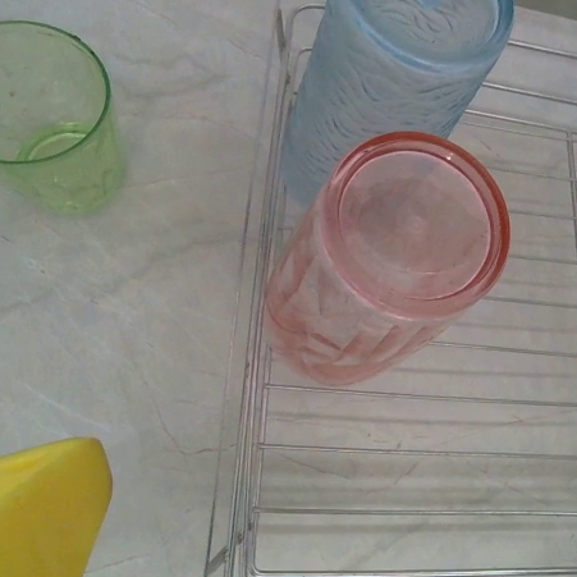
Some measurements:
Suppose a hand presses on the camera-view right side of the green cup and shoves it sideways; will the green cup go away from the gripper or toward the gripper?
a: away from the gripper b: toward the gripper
a
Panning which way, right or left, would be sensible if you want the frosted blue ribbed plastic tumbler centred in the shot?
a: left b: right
b
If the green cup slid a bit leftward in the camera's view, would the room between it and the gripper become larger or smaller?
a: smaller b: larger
b
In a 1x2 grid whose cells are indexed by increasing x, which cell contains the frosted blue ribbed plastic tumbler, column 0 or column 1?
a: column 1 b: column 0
a
